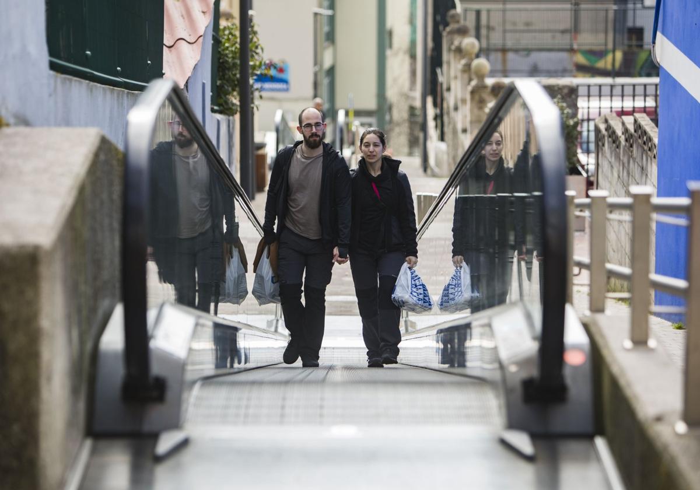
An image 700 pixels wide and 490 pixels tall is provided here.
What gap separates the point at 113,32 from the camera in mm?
16422

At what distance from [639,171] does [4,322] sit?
17128 millimetres

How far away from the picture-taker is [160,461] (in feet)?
26.0

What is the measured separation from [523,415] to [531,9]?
141 feet

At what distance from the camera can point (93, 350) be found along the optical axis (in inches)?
337

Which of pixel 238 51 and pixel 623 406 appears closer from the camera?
pixel 623 406

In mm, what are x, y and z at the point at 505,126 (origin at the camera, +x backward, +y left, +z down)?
(-10844, -782, -598)

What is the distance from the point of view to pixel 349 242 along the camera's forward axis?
14.2 meters

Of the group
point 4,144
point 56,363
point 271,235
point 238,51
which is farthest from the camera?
point 238,51

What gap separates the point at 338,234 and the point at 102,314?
197 inches

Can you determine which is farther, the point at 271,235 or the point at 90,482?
the point at 271,235

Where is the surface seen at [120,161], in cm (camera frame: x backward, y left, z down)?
(-974, 104, -38)

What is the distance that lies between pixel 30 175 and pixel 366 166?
20.9 feet

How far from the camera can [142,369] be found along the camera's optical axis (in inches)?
320

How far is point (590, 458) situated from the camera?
815 centimetres

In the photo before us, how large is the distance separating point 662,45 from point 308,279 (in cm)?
744

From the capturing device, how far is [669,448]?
6.94m

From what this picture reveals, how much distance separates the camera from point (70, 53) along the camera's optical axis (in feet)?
44.5

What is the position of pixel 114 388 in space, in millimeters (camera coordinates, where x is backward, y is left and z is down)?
(-8391, 919, 560)

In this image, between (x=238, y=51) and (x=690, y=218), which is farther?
(x=238, y=51)

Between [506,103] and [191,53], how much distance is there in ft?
48.4

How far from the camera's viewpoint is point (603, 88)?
4281cm

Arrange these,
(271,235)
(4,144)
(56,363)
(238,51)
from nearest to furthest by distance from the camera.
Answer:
(56,363)
(4,144)
(271,235)
(238,51)
